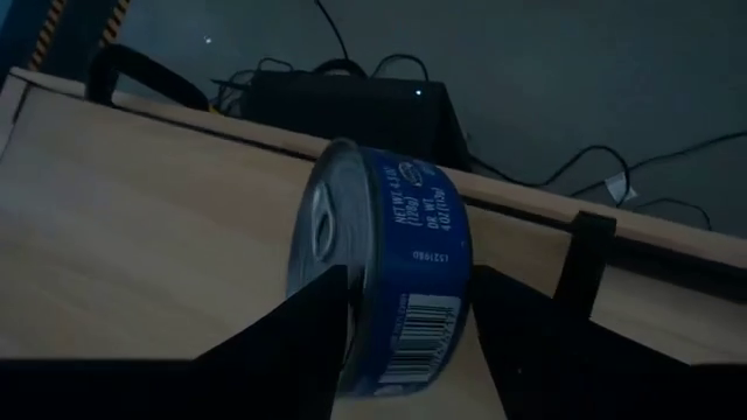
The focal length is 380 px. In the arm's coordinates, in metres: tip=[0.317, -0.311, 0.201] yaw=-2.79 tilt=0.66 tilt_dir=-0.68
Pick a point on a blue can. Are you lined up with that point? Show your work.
Blue can: pixel (391, 274)
Spot straight below the gripper: (411, 276)
Error right in the picture ≈ 0.000 m
Error up in the picture ≈ 0.000 m
Picture right, in the arm's axes = (cos(yaw), sin(yaw)) = (cos(-2.79), sin(-2.79)) = (-0.939, -0.344)
Picture up, in the arm's axes = (-sin(yaw), cos(yaw)) = (0.344, -0.939)
Move = error right × picture right + error up × picture up = 0.000 × (-0.939, -0.344) + 0.000 × (0.344, -0.939) = (0.000, 0.000) m
New position = tip + move = (0.317, -0.311) + (0.000, 0.000) = (0.317, -0.311) m
Distance to move = √(0.000² + 0.000²) = 0.000 m
Lined up (within 0.02 m)? 0.000 < 0.02, so yes
